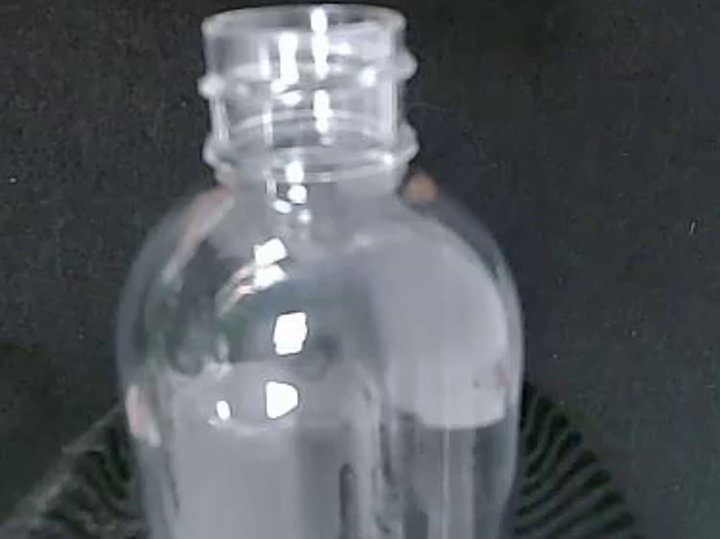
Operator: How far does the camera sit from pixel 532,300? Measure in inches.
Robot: Approximately 9.0 in.
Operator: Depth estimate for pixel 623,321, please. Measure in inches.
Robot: Roughly 9.3 in.
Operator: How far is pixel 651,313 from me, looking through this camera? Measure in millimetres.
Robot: Looks like 239 mm.
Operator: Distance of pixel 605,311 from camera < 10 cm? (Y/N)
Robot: N
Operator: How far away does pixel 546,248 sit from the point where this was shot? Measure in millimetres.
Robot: 226 mm.
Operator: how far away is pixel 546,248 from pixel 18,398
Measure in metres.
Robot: It's about 0.133 m.
